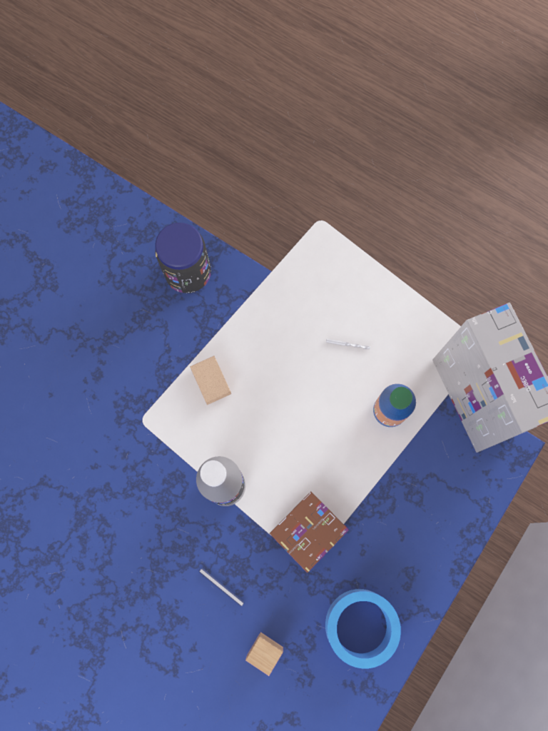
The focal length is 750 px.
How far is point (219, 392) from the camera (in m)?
1.14
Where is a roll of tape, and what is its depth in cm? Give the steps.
Pixel: (387, 642)
Opposite edges: (327, 611), (397, 646)
Size in the image = √((397 - 327)² + (646 - 611)²) = 78 px
Real size ≈ 10.5 cm
Depth = focal length × real size / size in the image = 750 × 10.5 / 78 = 101.0 cm
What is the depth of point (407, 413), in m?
1.06
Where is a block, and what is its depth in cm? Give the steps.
Pixel: (264, 654)
Opposite edges: (255, 667), (273, 641)
Size in the image = √((273 - 255)² + (667 - 641)²) = 32 px
Real size ≈ 4.1 cm
Depth = focal length × real size / size in the image = 750 × 4.1 / 32 = 96.1 cm
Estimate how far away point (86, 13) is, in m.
2.06
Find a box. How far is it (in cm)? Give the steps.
Pixel: (210, 380)
Opposite edges: (202, 360), (219, 399)
Size in the image = √((219 - 202)² + (399 - 360)²) = 43 px
Real size ≈ 6.6 cm
Depth = focal length × real size / size in the image = 750 × 6.6 / 43 = 115.1 cm
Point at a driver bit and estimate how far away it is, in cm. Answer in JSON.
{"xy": [221, 587], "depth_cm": 108.6}
